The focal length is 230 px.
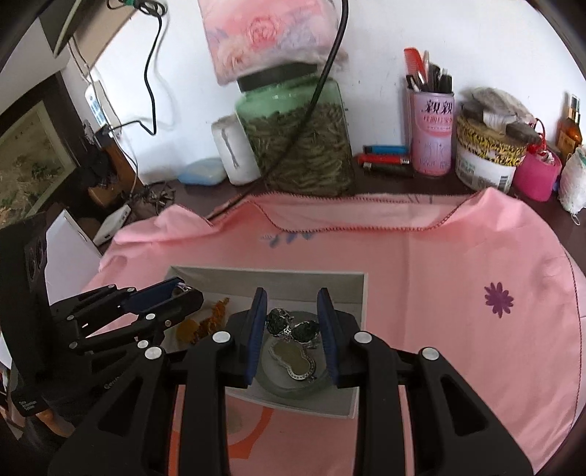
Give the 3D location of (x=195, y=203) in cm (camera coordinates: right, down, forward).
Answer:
(-17.9, -6.9, 39.1)

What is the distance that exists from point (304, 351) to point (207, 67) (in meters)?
0.427

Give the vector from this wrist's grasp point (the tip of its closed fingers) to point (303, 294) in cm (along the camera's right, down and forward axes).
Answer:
(0.9, 0.7, 4.8)

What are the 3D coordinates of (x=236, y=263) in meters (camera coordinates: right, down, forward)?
(-0.061, 0.026, 0.247)

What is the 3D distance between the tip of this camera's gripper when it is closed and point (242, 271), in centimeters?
6.2

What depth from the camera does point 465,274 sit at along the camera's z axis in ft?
0.510

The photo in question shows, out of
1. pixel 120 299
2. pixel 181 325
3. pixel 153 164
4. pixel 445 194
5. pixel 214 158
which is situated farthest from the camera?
pixel 153 164

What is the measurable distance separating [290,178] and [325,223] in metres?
0.063

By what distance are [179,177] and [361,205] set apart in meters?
0.420

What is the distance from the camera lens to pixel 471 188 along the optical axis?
8.69 inches

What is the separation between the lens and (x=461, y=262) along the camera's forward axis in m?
0.164

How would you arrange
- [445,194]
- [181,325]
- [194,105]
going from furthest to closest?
[194,105], [445,194], [181,325]

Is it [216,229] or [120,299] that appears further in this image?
[216,229]

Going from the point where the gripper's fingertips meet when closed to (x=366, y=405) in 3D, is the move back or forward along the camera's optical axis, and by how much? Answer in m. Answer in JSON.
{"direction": "back", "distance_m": 0.082}

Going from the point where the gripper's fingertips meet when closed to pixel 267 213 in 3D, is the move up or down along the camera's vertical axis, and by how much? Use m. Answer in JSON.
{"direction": "up", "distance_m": 0.066}

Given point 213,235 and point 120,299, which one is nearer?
point 120,299

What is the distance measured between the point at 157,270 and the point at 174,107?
0.328 meters

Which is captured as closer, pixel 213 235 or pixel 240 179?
pixel 213 235

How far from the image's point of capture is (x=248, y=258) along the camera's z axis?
0.813 ft

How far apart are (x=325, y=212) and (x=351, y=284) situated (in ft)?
0.350

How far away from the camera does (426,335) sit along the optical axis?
13.7cm

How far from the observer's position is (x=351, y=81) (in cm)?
25.2

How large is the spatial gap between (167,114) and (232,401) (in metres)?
0.510

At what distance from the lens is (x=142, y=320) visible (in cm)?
11.3

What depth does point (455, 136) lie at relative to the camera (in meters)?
0.219

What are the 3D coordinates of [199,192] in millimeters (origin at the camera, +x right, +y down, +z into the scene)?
(-182, -95, 416)

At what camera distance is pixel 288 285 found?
17.3 centimetres
